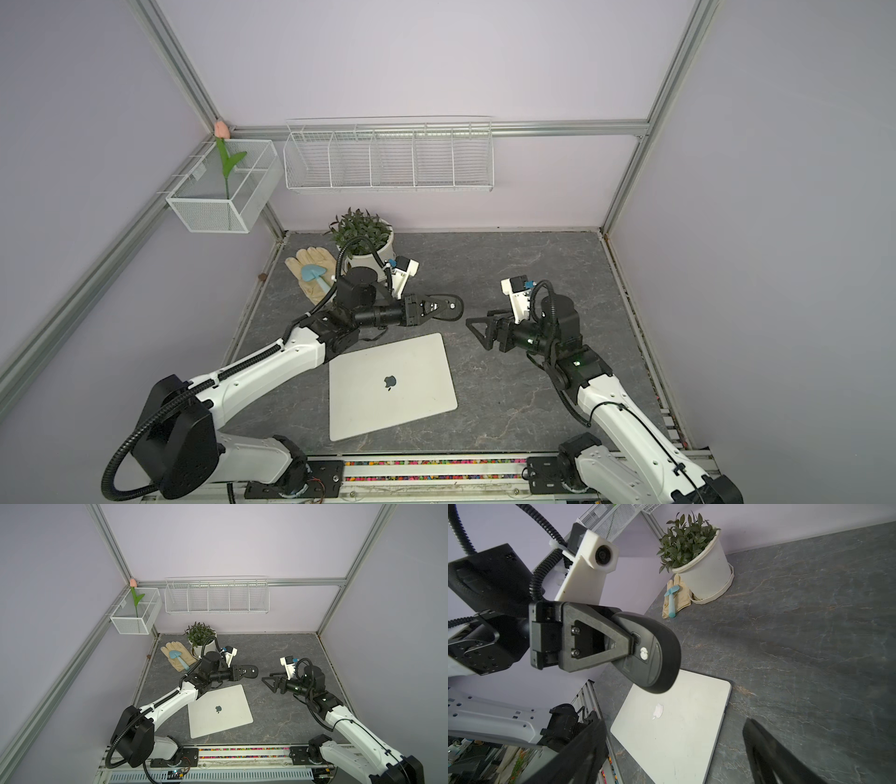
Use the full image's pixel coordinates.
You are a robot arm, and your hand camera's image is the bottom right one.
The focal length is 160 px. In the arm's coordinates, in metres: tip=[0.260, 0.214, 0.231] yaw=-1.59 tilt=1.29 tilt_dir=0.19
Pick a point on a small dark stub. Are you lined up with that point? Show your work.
Small dark stub: at (635, 636)
Where the gripper would land if lowered vertically: (763, 771)
Offset right in the image ~ -0.021 m
Offset up in the image ~ 0.066 m
Image right, in the arm's axes = (cos(yaw), sin(yaw)) = (cos(-1.59), sin(-1.59)) = (-0.019, -1.000)
Image up, in the arm's axes = (-sin(yaw), cos(yaw)) = (1.000, -0.019)
Move = offset right * image right + offset up * image up = -0.021 * (-0.019, -1.000) + 0.066 * (1.000, -0.019) = (0.066, 0.020) m
Target = tip + move = (0.260, 0.214) + (0.066, 0.020) = (0.326, 0.234) m
Distance to move = sqrt(0.066**2 + 0.020**2) = 0.069 m
Lined up (within 0.02 m)? 0.069 >= 0.02, so no
